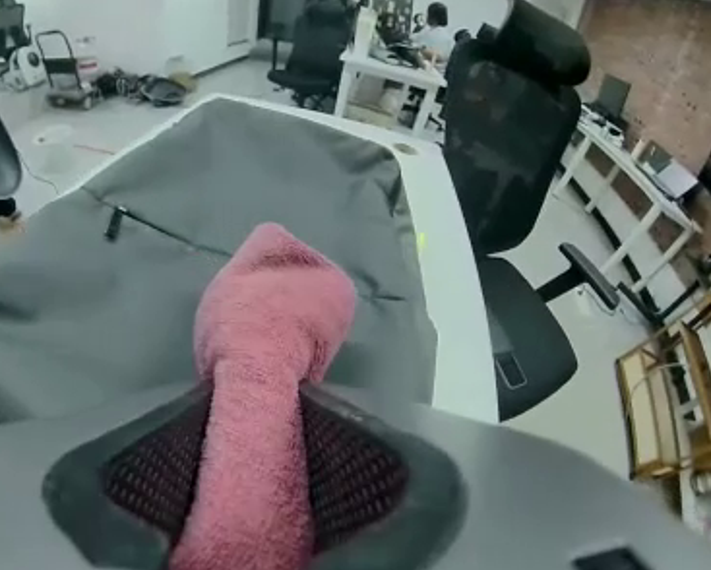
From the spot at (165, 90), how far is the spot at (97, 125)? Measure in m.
~0.79 metres
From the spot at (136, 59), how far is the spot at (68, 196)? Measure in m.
~3.46 metres
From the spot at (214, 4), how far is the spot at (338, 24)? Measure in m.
~1.92 metres
